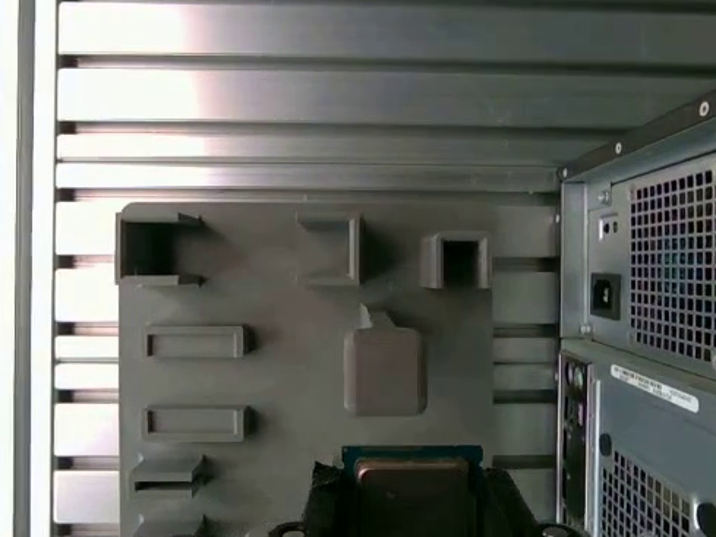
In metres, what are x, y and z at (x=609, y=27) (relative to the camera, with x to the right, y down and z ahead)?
(0.154, -0.148, 0.344)

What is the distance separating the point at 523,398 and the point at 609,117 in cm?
17.9

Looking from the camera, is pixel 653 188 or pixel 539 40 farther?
pixel 539 40

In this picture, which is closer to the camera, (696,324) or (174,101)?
(696,324)

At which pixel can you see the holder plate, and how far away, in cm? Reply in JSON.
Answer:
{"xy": [270, 382], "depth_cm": 34.0}

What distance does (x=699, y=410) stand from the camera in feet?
0.637

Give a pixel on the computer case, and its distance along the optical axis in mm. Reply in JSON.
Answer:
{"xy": [678, 300], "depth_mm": 234}

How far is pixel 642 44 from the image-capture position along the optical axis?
34.3cm

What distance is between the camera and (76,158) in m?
0.350

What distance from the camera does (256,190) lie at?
1.138 ft

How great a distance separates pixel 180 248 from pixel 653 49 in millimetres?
309

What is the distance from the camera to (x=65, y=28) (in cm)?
34.7

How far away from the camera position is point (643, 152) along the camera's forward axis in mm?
243

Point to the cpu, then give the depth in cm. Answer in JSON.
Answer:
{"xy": [412, 517], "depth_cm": 14.5}

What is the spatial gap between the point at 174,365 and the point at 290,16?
0.713 feet

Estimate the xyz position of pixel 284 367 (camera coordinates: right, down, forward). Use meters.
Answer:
(-0.042, 0.058, 0.340)

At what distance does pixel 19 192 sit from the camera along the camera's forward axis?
0.350m

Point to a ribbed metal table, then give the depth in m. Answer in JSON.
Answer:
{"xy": [349, 68], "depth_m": 0.346}

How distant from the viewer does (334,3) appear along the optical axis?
0.346m

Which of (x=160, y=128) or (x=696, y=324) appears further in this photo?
(x=160, y=128)

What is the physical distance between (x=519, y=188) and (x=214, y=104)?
189 millimetres
